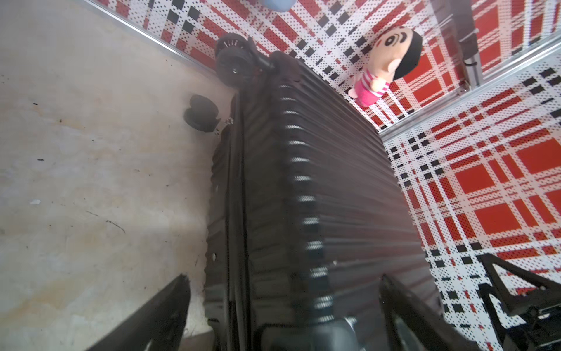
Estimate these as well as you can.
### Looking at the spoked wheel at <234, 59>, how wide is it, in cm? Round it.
5 centimetres

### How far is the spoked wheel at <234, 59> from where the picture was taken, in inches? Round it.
10 inches

